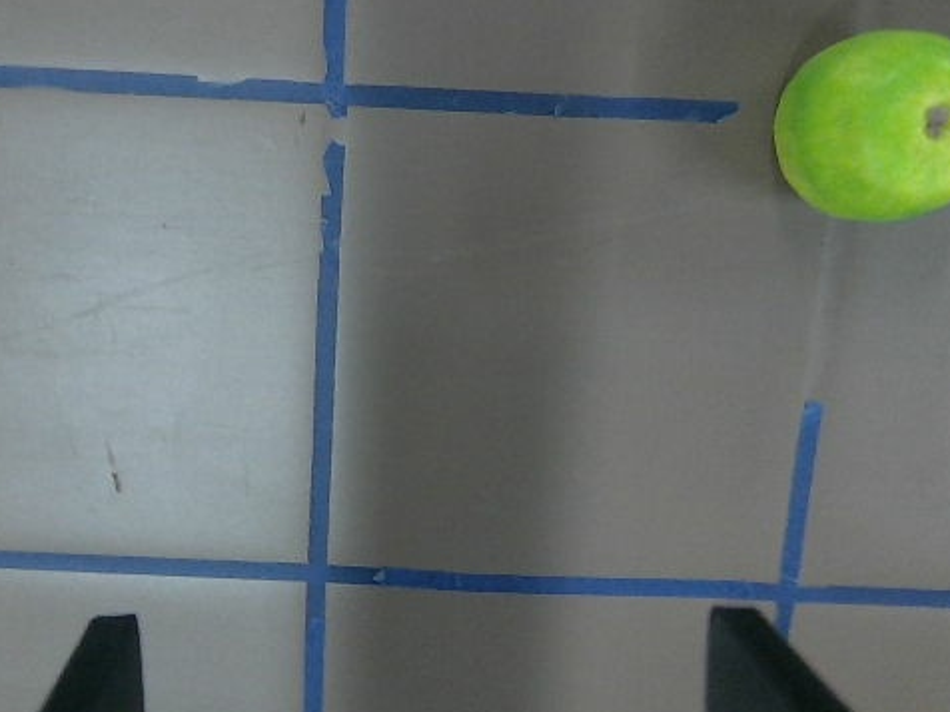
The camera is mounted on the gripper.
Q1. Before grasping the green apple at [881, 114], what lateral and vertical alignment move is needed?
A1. 19.7 centimeters to the right, then 10.6 centimeters up

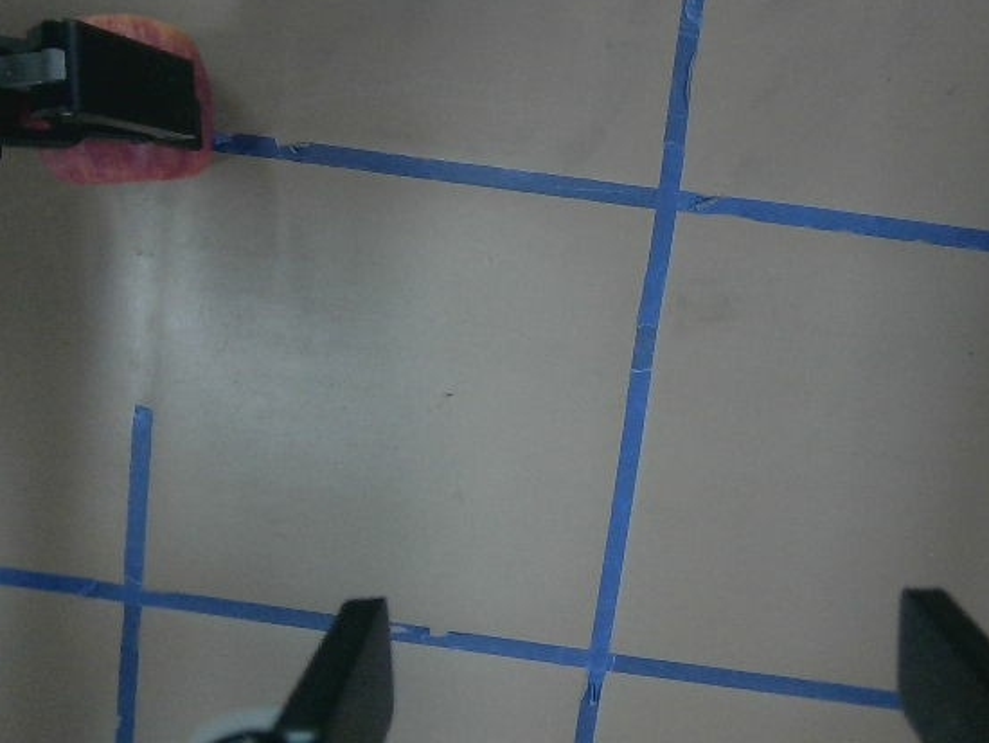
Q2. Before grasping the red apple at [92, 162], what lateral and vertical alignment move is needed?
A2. 20.7 centimeters to the left, then 9.7 centimeters up

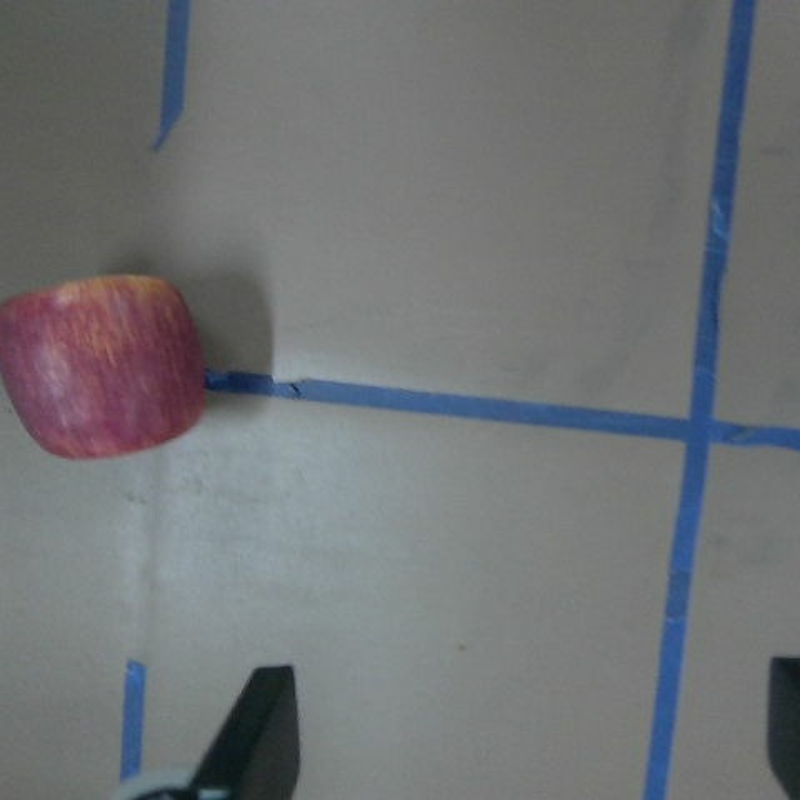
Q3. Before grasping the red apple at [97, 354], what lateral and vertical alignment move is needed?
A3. 14.9 centimeters to the left, then 6.0 centimeters up

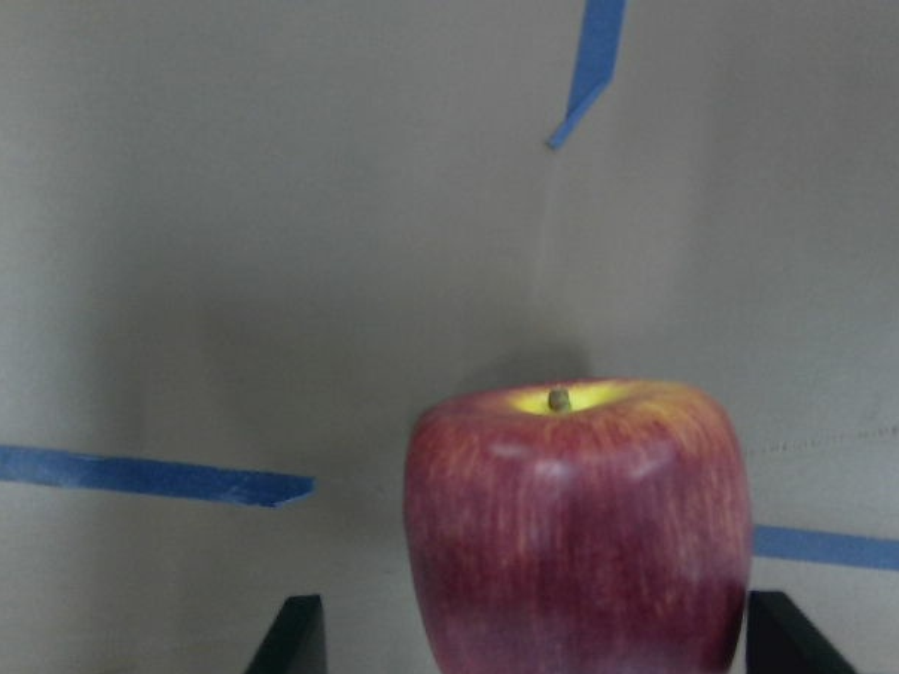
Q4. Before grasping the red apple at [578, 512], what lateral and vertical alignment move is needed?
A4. 0.7 centimeters to the right, then 3.1 centimeters up

